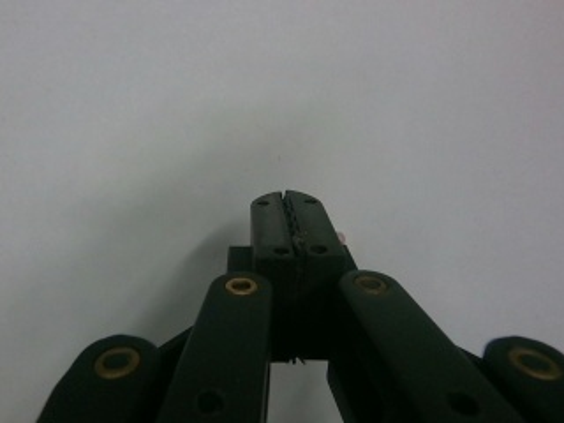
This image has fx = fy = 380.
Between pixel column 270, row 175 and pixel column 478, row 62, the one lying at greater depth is pixel column 478, row 62.
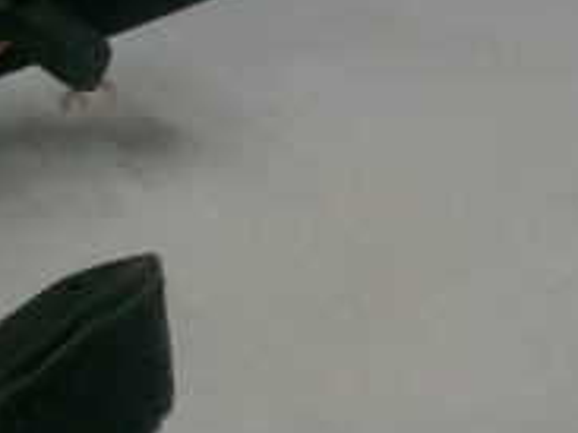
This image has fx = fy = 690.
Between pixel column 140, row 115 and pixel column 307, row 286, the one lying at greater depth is pixel column 140, row 115.
